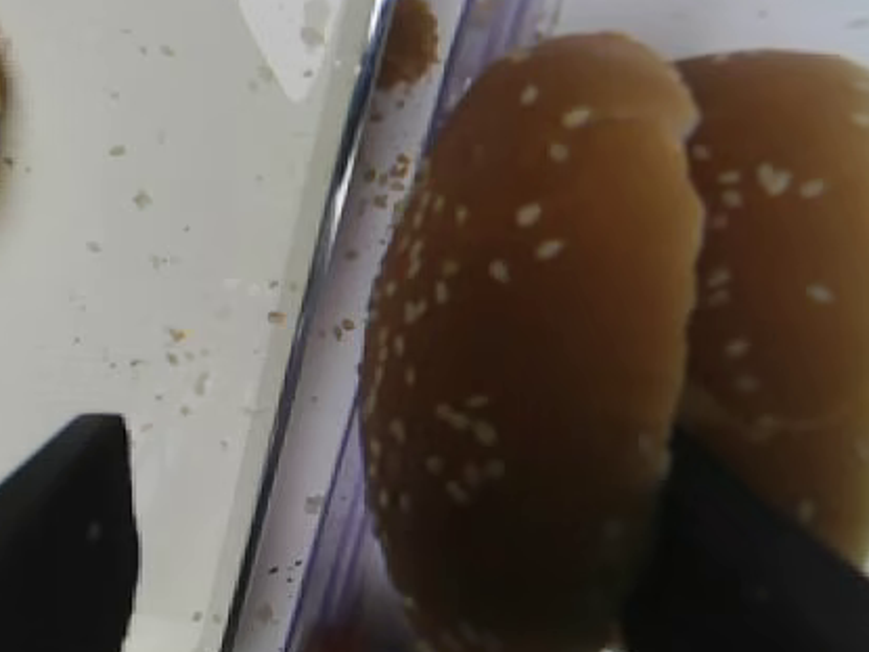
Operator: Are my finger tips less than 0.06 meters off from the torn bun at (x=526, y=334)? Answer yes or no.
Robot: Yes
